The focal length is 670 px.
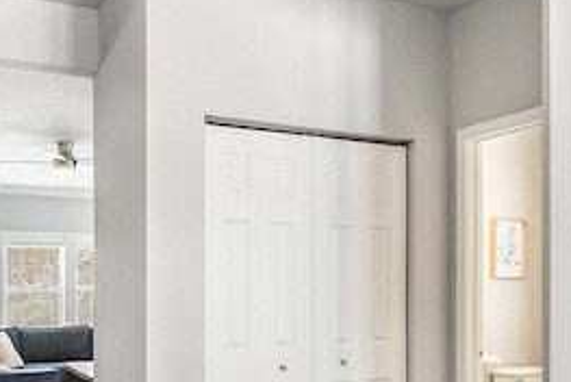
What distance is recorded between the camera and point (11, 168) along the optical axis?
7.72m

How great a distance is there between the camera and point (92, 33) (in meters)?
3.61

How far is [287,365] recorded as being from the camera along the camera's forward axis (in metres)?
3.26

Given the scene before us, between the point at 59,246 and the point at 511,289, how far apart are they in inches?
258

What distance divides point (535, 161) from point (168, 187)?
3.18 m

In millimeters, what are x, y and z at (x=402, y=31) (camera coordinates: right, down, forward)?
(590, -813, 3809)

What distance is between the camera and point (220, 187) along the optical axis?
3.18m

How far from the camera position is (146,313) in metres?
2.82

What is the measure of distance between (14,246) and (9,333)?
1438mm

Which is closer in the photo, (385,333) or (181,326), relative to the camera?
(181,326)

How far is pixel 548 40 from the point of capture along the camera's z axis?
2693mm

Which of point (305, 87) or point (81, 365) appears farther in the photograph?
point (81, 365)

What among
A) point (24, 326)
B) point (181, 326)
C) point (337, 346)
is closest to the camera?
point (181, 326)

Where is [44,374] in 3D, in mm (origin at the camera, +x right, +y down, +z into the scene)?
(-2088, 1577, 5422)

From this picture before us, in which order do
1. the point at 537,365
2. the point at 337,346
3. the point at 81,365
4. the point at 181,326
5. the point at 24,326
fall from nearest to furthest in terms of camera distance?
the point at 181,326
the point at 337,346
the point at 537,365
the point at 81,365
the point at 24,326

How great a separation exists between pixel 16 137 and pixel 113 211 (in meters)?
3.55

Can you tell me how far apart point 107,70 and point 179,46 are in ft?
1.91

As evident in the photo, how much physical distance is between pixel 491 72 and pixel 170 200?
5.90ft

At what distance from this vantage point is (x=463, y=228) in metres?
3.71

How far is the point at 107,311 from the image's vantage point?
129 inches

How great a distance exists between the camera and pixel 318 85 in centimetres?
348

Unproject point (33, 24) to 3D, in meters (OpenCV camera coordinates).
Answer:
(-1.30, -0.84, 3.45)

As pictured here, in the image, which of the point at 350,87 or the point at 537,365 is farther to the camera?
the point at 537,365
